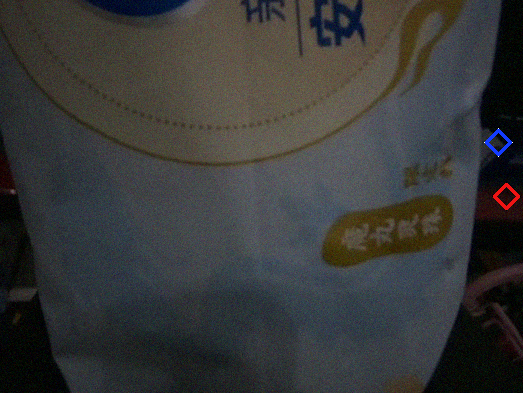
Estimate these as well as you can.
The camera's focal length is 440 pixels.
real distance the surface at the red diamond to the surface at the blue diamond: 78 mm.
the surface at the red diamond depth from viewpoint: 638 mm.
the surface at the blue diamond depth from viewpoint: 611 mm.
